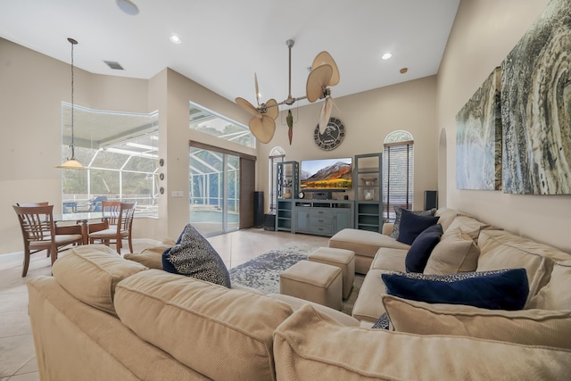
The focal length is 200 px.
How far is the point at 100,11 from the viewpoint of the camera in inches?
104

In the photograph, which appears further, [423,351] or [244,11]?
[244,11]

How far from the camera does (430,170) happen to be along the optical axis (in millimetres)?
4184

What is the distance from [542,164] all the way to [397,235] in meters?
1.88

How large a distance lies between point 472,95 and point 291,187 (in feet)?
13.0

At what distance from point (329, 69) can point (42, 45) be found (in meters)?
4.79

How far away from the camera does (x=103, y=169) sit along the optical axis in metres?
4.34

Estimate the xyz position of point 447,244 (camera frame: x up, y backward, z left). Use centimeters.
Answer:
(-38, -142, -114)

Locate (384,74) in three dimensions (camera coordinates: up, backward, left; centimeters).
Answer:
(236, -411, -201)

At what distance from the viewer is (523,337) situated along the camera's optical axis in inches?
18.3

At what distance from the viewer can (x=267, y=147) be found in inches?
242

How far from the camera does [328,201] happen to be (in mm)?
4879

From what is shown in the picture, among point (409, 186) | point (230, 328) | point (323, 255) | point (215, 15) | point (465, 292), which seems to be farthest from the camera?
point (409, 186)

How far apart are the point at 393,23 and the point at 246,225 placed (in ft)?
17.4

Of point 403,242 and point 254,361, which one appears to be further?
point 403,242

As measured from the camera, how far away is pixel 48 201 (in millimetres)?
3652

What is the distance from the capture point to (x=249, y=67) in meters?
3.83

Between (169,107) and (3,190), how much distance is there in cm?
288

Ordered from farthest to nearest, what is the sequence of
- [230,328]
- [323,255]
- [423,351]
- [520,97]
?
[323,255]
[520,97]
[230,328]
[423,351]

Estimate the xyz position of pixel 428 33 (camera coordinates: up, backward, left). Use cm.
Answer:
(232, -299, -212)

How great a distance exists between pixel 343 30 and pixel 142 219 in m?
5.18

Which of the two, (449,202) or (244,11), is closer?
(244,11)

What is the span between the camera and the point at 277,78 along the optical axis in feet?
13.7
